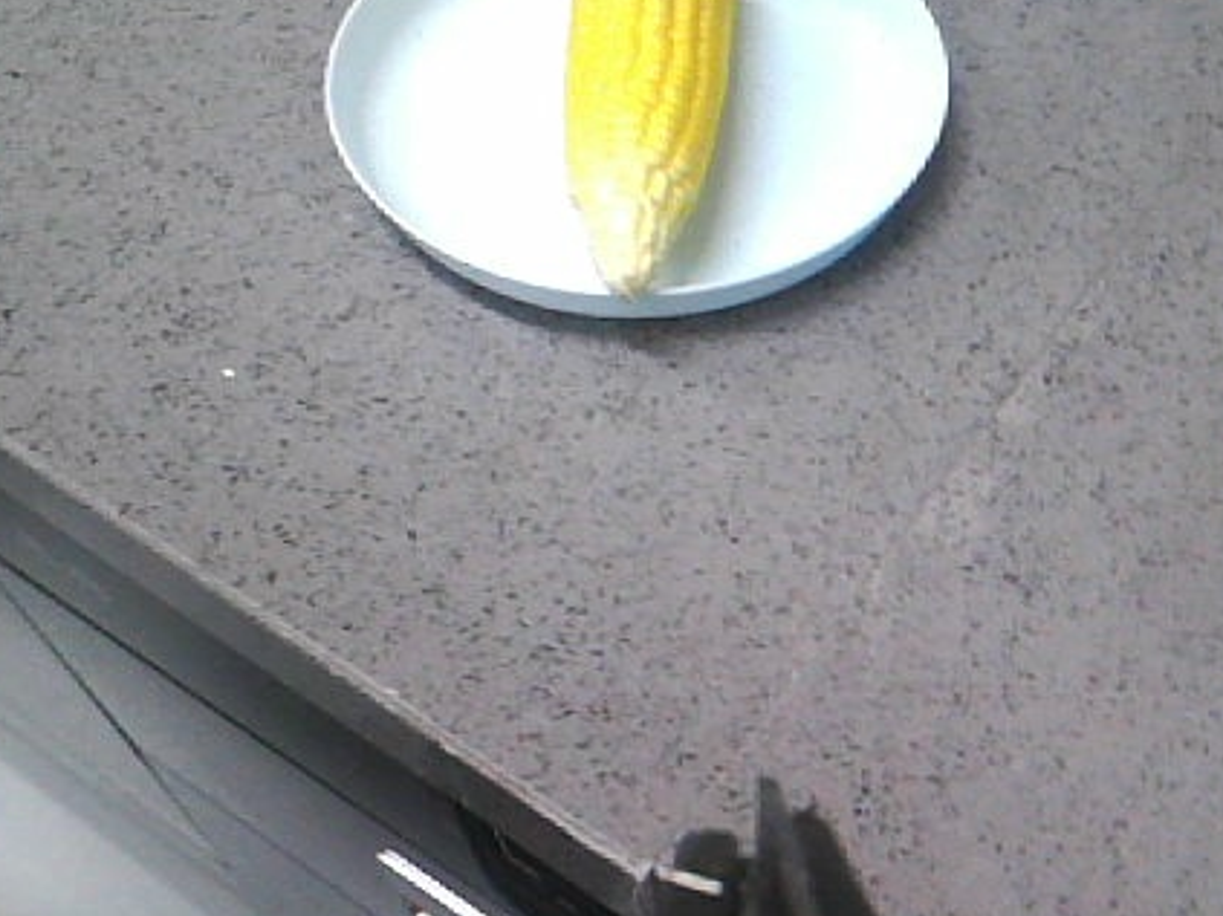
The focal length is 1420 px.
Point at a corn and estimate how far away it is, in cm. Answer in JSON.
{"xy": [646, 67], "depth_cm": 38.4}
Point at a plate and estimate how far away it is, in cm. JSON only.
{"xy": [819, 119], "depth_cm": 44.1}
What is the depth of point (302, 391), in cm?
38.3
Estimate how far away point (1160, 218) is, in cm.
42.6
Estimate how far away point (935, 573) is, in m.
0.357
